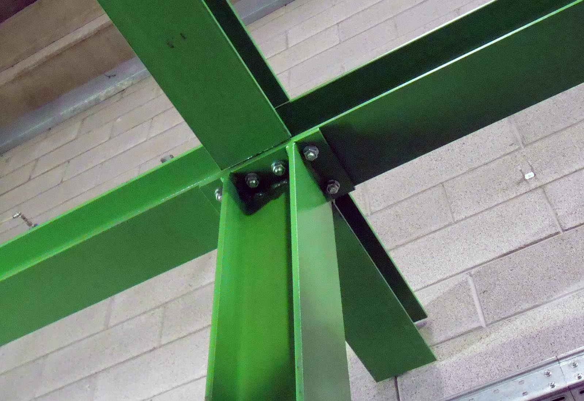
How far does the camera sit from the green steel beam at <374, 312>?
A: 1.05 m
B: 1.79 m
C: 0.36 m
D: 0.61 m
B
Can the hand, opened 0.2 m, get around the green steel beam at <374, 312>?
A: No
B: Yes
B
